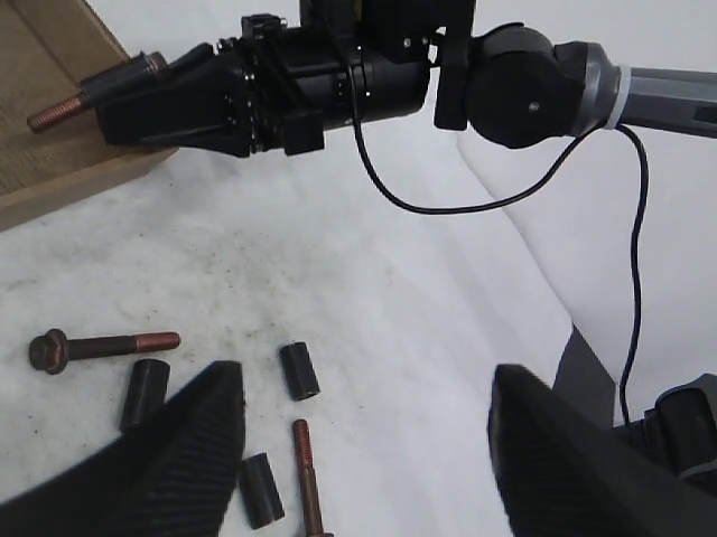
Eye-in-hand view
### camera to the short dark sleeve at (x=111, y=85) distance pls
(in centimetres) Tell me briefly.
Looks like 28.5 cm.

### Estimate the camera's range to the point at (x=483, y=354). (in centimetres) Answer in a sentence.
It's about 54.7 cm away.

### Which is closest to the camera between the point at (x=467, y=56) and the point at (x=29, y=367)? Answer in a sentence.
The point at (x=29, y=367) is in front.

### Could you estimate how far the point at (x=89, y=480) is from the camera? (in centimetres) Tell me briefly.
Close to 7.2 cm.

